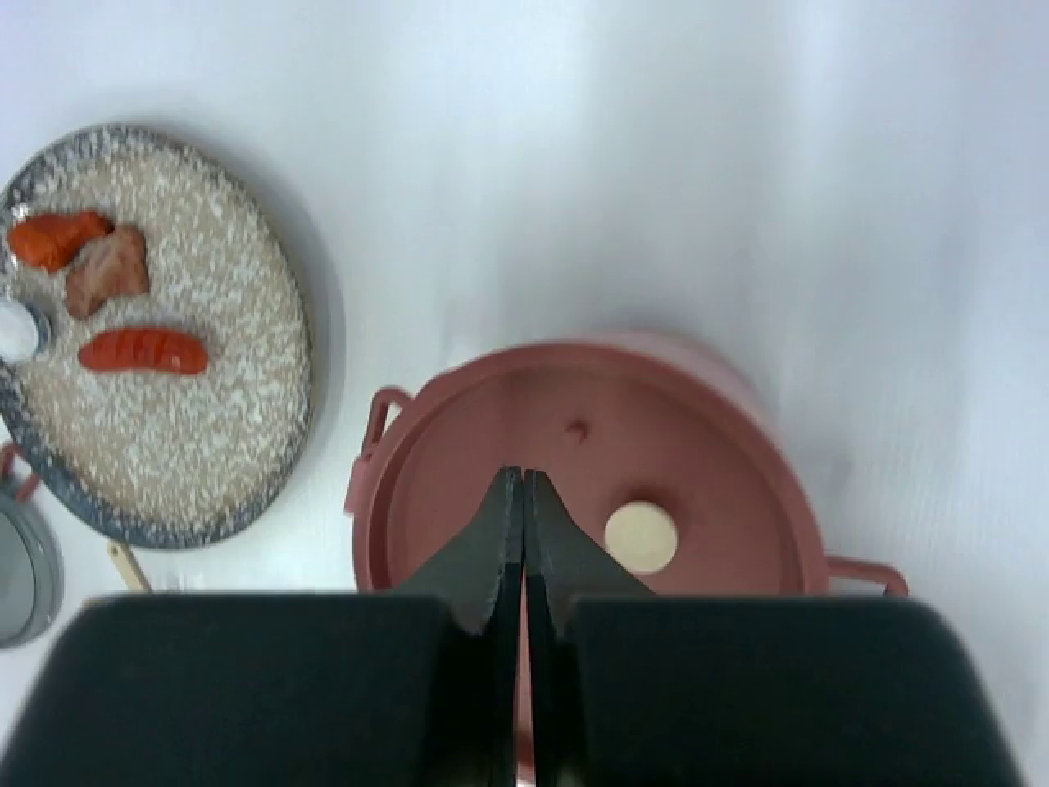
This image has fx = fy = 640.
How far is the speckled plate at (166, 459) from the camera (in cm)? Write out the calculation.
True size ≈ 26.8 cm
Edges: (156, 131), (156, 546)
Size in pixels = 546 - 131 = 415 px
Distance from the camera = focal length * true size / size in pixels = 640 * 26.8 / 415 = 41.3 cm
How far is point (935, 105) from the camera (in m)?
0.28
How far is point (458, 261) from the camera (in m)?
0.36
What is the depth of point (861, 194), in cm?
29.8
